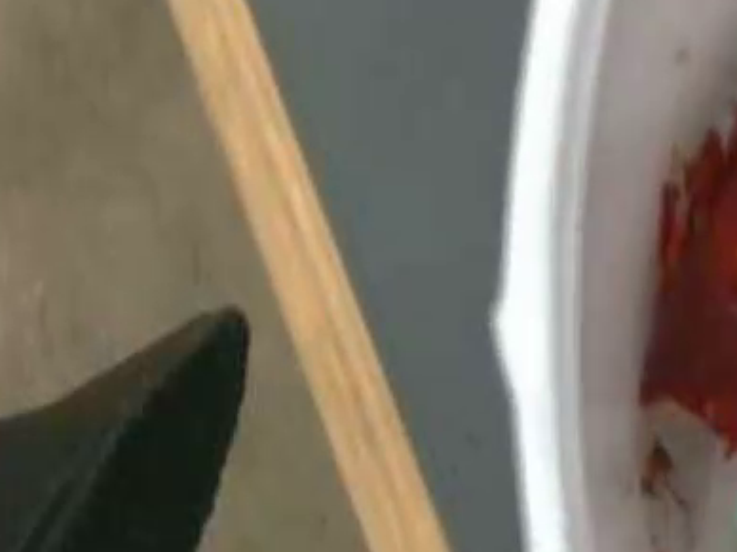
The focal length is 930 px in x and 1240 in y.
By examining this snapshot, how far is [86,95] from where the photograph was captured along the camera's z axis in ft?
3.536

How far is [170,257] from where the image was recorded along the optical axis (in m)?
1.039

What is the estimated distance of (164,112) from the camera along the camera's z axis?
1.061 meters

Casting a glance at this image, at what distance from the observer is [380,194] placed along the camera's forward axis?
0.205m

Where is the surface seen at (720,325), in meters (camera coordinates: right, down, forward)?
(0.068, 0.007, 0.171)

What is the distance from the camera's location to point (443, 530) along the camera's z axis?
0.629 ft

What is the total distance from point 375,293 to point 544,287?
100 millimetres

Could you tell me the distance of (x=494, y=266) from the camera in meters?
0.197

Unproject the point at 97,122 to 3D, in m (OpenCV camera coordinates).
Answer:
(-0.281, -0.123, 1.072)

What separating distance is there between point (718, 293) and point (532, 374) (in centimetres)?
8.4

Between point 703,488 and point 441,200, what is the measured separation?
2.86 inches

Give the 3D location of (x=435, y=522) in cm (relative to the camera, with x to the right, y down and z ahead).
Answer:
(1.4, 3.9, 19.3)

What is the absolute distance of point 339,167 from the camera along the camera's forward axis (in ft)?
0.681

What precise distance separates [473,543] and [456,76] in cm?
7.6

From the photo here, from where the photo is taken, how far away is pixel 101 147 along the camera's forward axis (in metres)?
1.068

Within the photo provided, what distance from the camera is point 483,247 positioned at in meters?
0.198
